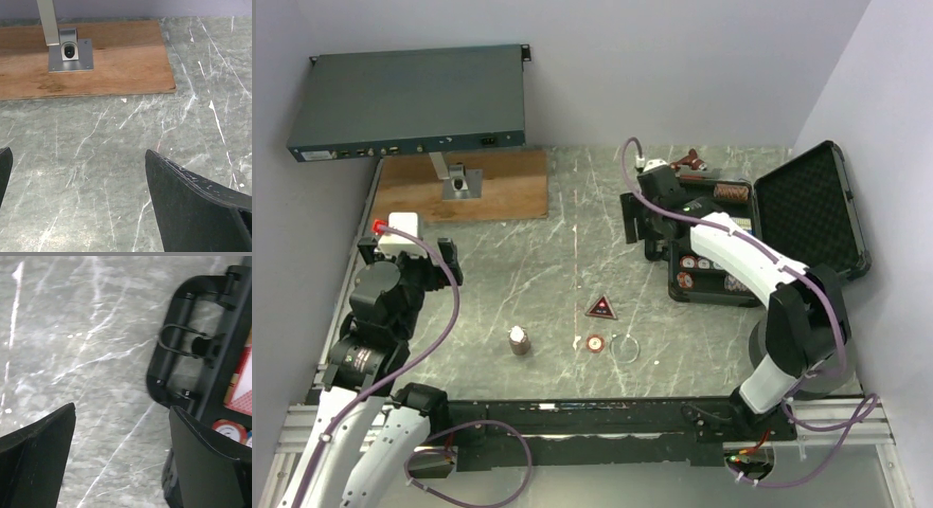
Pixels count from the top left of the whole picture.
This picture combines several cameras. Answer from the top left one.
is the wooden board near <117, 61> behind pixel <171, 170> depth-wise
yes

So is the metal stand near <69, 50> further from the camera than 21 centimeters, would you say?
yes

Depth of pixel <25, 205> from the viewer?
about 36.4 centimeters

